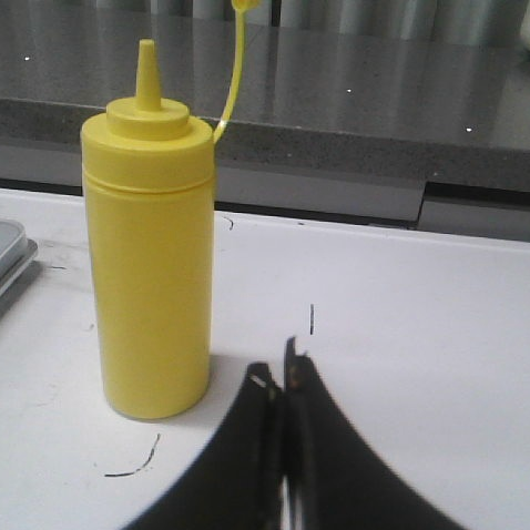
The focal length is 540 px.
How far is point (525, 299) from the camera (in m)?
0.451
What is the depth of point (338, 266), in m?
0.474
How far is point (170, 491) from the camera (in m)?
0.070
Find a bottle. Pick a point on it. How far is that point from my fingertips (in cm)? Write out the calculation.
Where the fingertips would meet: at (285, 403), depth ~ 11.7 cm
Bottle: at (148, 152), depth ~ 23.3 cm
Forward = object depth - fingertip depth = 23.3 - 11.7 = 11.6 cm
Right of the fingertips ~ -5.6 cm
Down from the fingertips ~ -7.5 cm
Distance = sqrt(forward**2 + right**2 + down**2) = sqrt(11.6**2 + (-5.6)**2 + (-7.5)**2) = 14.9 cm
